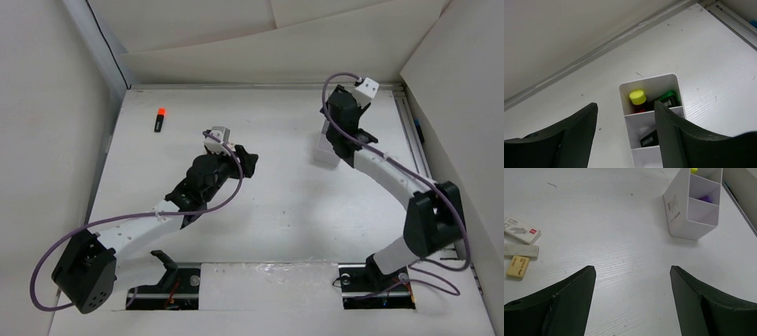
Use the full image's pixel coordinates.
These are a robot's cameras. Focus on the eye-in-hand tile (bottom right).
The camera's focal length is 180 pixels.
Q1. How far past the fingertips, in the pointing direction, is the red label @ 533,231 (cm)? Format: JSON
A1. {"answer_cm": 13.1}

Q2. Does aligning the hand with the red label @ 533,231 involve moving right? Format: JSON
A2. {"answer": false}

